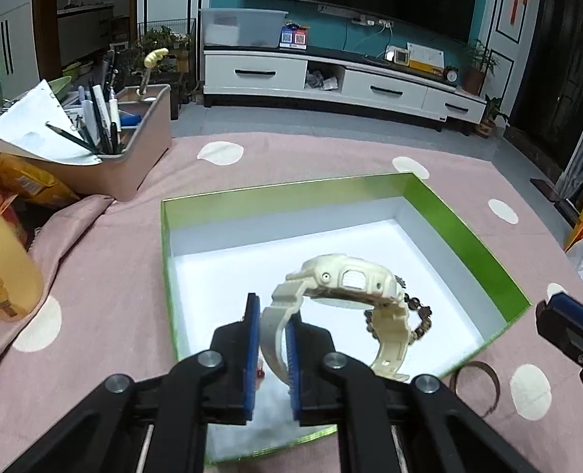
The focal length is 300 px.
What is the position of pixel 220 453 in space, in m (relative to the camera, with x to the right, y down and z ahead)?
(-0.045, 0.151, 0.162)

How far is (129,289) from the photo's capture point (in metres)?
0.25

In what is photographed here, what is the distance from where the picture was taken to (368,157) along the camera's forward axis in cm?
48.8

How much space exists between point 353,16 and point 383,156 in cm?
173.3

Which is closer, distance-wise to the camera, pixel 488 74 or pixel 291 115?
pixel 291 115

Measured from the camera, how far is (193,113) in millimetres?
1589

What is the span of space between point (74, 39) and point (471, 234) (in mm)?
3401

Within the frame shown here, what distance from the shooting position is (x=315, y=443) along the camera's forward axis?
17.8cm

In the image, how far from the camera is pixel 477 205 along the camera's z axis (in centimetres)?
44.0

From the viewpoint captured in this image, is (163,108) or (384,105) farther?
(384,105)

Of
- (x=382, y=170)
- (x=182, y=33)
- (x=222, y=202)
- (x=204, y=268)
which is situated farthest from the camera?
(x=182, y=33)

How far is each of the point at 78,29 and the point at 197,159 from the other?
3.12 m

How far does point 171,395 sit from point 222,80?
1.80 metres

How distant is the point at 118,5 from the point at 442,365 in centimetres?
414.0

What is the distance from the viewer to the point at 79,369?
7.16 inches

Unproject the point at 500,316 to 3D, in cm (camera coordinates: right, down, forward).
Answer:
(20.3, 7.8, 23.1)

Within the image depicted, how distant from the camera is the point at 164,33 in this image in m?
1.37

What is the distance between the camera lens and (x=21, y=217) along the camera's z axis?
27.3 cm

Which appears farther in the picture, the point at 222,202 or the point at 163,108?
the point at 163,108

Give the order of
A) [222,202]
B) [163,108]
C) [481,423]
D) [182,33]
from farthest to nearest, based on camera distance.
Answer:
[182,33]
[163,108]
[222,202]
[481,423]

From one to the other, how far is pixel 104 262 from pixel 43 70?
2463 mm

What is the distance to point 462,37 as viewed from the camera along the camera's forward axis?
1615 mm

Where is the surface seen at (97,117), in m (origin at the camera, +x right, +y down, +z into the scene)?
(-0.243, -0.150, 0.298)
